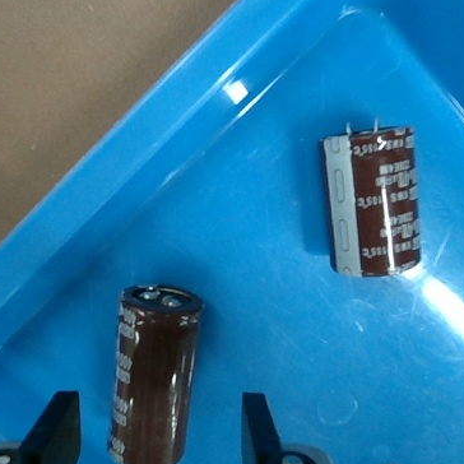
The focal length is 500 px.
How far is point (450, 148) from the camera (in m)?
0.177
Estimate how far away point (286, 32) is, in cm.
14.8
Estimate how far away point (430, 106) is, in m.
0.174
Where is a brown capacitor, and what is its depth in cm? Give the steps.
Location: (156, 376)
Edges: (116, 374), (192, 383)
Size in pixels = √((192 − 116)² + (383 − 374)²) = 77 px
Actual size ≈ 2.7 cm
Depth = focal length × actual size ÷ size in pixels = 500 × 2.7 ÷ 77 = 17.5 cm
